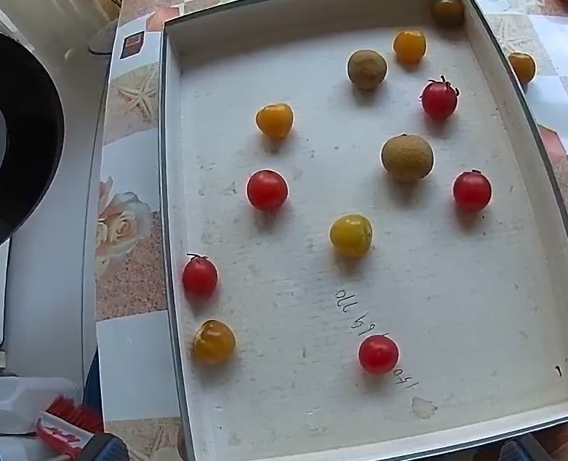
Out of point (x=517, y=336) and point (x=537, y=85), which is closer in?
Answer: Comparing point (x=517, y=336) with point (x=537, y=85), the nearer to the camera is point (x=517, y=336).
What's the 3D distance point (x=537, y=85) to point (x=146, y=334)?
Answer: The real-world distance between point (x=537, y=85) and point (x=146, y=334) is approximately 0.302 metres.
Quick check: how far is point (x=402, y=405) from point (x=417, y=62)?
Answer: The actual distance between point (x=402, y=405) and point (x=417, y=62) is close to 0.216 metres.
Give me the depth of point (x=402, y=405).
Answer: The camera sees point (x=402, y=405) at a depth of 0.211 metres.
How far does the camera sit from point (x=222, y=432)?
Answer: Point (x=222, y=432) sits 0.224 metres from the camera.
